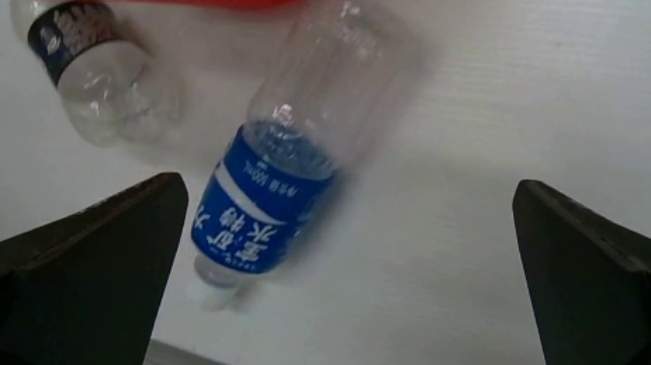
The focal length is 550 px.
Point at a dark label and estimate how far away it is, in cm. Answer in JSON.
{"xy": [69, 27], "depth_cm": 34.9}
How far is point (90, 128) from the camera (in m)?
0.33
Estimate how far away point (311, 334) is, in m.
0.35
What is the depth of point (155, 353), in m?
0.39
